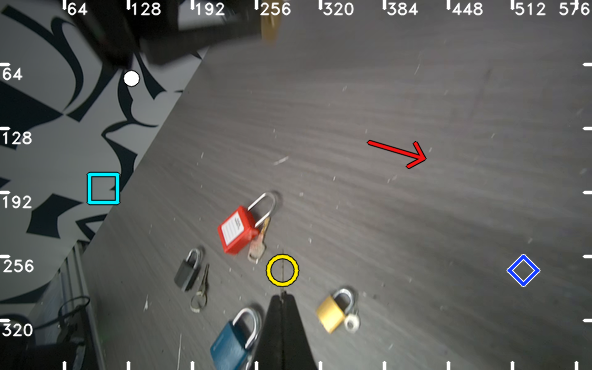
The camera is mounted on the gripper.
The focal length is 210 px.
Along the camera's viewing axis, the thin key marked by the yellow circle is 23 centimetres out.
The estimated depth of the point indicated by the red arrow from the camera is 20 centimetres.
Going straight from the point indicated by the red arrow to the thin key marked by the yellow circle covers 18 centimetres.
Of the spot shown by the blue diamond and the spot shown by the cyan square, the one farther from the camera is the spot shown by the cyan square.
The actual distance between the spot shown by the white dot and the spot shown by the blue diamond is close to 75 centimetres.
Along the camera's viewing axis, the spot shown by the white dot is 53 centimetres out.
